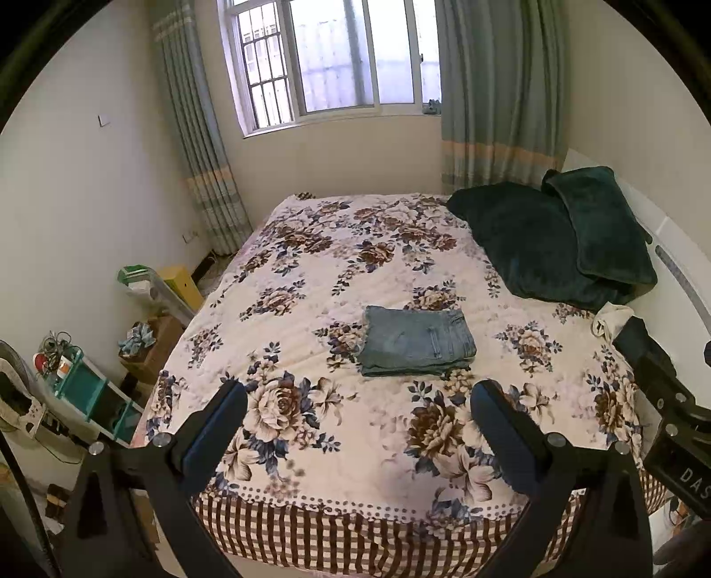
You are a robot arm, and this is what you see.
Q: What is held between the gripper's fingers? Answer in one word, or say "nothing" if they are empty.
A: Nothing
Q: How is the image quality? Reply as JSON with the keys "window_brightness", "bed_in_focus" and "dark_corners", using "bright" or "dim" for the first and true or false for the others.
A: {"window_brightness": "bright", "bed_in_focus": true, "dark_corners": true}
Q: Report the depth value at the blue denim pants located at [415, 340]. Answer in centimeters.
A: 77.0
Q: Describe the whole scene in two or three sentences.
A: A bedroom is seen from above the foot of a bed covered with a floral spread, with a folded piece of blue denim lying near the middle and a dark green bundle of fabric by the headboard on the right. A window with grey-green curtains is at the back, and a small green shelf, boxes and other clutter stand along the left wall. Dark gripper parts show at the bottom of the view.
